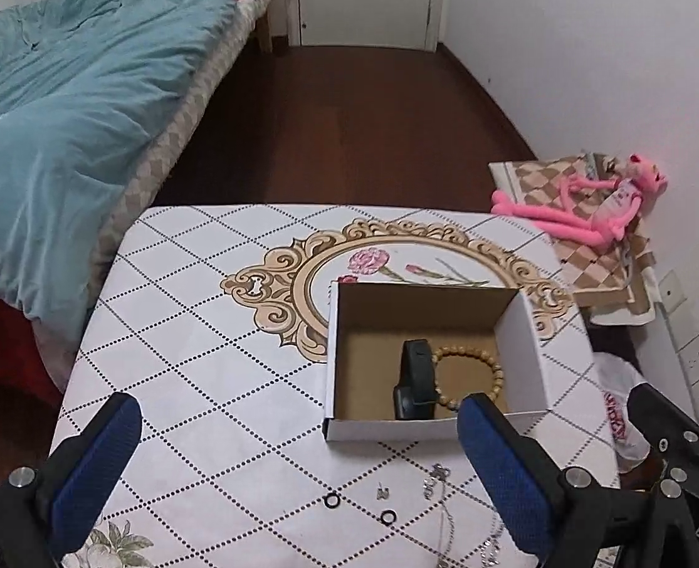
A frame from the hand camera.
Q: depth from camera for the surface at (271, 175)
A: approx. 48.3 inches
Q: Is it the surface at (252, 415) or the surface at (568, 81) that's closer to the camera?
A: the surface at (252, 415)
Q: From this vantage point, how far off is the surface at (386, 548)?
A: approx. 10.2 inches
